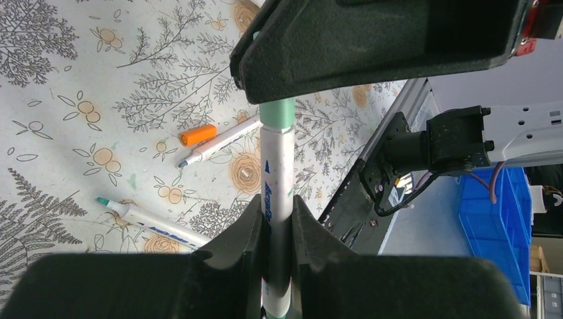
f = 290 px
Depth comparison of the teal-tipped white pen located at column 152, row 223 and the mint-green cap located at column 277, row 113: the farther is the teal-tipped white pen.
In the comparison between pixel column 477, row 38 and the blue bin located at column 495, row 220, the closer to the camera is pixel column 477, row 38.
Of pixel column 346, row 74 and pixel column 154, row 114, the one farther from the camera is pixel column 154, row 114.
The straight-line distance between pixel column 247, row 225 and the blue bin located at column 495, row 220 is 72.3 centimeters.
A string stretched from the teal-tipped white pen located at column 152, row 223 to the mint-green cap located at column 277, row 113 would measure 16.4 centimeters.
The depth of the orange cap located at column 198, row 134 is 24.9 centimeters.
